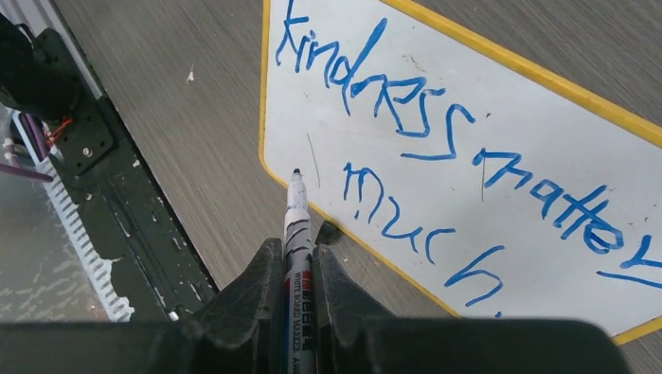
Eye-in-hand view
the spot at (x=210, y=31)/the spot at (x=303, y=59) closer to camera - the spot at (x=303, y=59)
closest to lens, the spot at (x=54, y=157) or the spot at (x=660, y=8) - the spot at (x=660, y=8)
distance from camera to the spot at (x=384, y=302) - 37.7 cm
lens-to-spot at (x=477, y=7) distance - 39.4 cm
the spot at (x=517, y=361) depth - 3.4 cm
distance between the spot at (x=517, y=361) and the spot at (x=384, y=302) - 35.7 cm
